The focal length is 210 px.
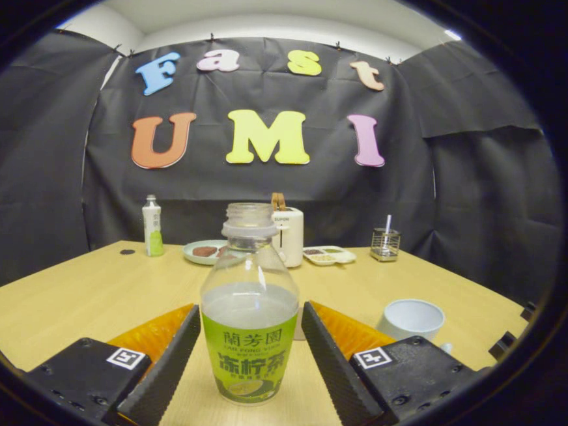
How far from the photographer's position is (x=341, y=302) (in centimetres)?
34.5

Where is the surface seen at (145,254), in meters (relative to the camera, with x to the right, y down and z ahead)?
(-0.445, 0.153, 0.562)

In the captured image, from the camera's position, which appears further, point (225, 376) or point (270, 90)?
point (270, 90)

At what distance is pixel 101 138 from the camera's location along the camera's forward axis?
0.66 m

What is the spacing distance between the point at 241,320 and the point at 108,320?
273 mm

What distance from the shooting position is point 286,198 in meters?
0.82

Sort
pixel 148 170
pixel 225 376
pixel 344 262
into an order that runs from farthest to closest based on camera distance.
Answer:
pixel 148 170, pixel 344 262, pixel 225 376

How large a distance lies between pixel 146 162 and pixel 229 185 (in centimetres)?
39.7

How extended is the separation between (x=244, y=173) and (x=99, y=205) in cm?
70.0

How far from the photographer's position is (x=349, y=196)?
85.9 centimetres

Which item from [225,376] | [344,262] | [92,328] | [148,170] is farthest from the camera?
[148,170]

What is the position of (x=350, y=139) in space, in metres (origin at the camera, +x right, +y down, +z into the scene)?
(0.314, -0.381, 0.864)

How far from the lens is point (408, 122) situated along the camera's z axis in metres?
0.90

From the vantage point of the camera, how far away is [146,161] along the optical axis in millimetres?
740

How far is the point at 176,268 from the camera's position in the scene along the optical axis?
47.9 cm

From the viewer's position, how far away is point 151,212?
21.23 inches

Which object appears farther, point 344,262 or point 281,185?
point 281,185

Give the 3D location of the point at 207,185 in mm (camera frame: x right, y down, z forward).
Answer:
(-298, -125, 784)

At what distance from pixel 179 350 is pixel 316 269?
1.641 feet

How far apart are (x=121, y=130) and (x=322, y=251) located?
1074 mm

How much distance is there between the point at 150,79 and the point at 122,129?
15.16 inches

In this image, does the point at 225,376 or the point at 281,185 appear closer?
the point at 225,376

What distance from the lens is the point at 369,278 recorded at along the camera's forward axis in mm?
469
